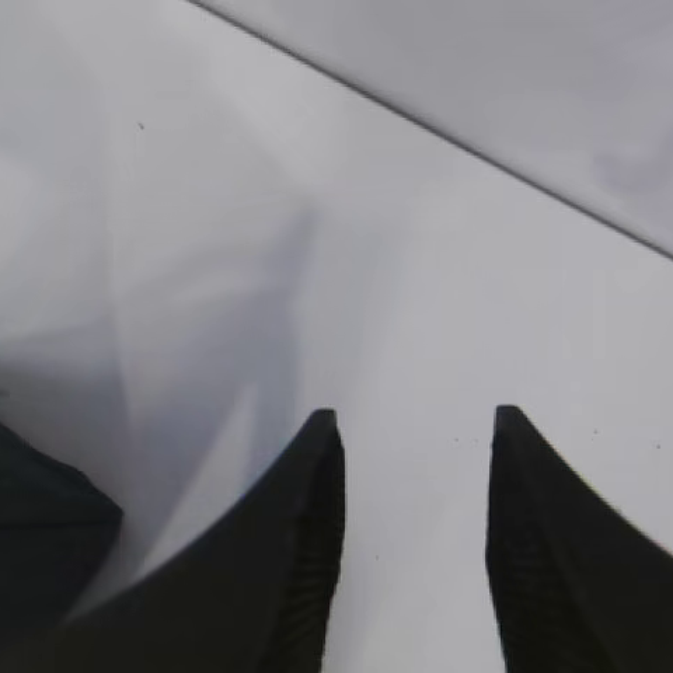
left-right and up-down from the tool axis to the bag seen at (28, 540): 0.13 meters left, then 0.10 meters down
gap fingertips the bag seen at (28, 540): 0.18 meters
